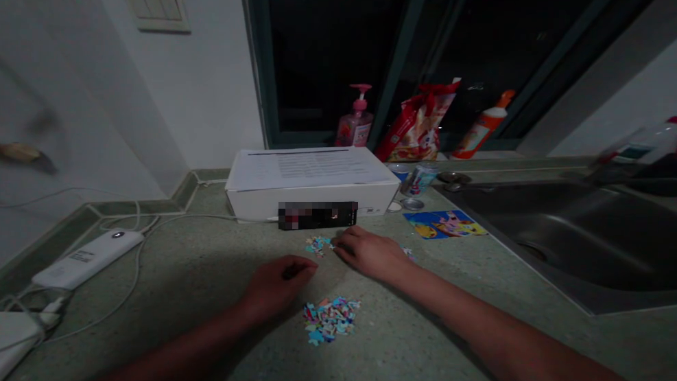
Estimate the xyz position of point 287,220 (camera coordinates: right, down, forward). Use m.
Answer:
(-0.103, 0.078, 0.414)

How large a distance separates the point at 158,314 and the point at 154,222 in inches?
10.42

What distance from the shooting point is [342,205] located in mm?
461

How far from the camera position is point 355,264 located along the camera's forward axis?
0.35 meters

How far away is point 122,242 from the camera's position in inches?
13.28

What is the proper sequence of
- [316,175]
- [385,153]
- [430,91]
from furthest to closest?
[385,153] → [430,91] → [316,175]

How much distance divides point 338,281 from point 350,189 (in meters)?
0.23

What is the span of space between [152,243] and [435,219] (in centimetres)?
62.1

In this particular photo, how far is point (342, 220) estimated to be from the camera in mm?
469

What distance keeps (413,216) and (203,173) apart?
1.980ft

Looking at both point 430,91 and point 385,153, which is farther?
point 385,153

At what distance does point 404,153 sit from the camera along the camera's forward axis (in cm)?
67.8

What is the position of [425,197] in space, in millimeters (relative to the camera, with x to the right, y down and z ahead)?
(231, 30, 620)

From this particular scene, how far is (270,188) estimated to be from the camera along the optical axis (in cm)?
38.9

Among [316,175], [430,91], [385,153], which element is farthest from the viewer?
[385,153]

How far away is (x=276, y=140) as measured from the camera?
0.69 metres

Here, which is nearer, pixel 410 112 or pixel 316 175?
pixel 316 175

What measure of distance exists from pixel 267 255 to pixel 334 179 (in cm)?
23.7

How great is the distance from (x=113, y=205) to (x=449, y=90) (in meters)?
0.90

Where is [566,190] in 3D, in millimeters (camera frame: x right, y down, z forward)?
(721, 7, 804)

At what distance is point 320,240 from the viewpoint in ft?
1.39

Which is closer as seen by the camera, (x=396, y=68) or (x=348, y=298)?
(x=348, y=298)

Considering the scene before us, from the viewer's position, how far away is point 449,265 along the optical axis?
1.341 feet
